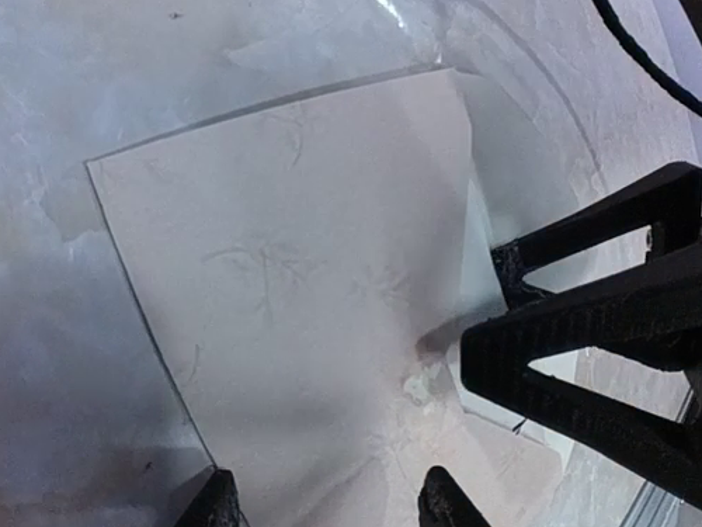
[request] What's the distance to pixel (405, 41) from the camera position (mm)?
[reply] 145 mm
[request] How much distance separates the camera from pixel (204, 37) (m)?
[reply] 0.101 m
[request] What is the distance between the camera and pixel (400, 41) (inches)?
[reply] 5.7 in
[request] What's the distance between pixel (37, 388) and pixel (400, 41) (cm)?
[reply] 13.5 cm
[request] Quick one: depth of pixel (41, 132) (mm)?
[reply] 78 mm
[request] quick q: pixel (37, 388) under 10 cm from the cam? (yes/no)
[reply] Yes
